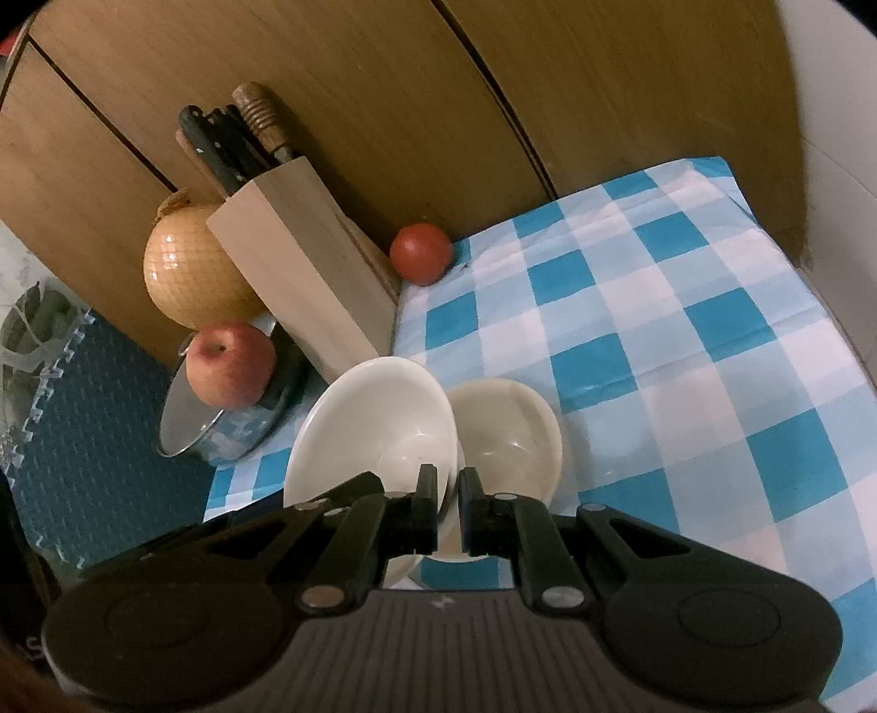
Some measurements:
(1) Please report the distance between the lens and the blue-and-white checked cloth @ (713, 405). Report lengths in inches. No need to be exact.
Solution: Roughly 9in
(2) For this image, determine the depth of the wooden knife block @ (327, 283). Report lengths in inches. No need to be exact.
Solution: Roughly 13in
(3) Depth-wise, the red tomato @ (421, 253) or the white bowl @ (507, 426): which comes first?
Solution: The white bowl
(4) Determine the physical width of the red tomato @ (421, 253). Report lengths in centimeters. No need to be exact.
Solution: Roughly 6cm
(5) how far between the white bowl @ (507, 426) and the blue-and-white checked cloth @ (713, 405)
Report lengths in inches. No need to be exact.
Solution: Roughly 5in
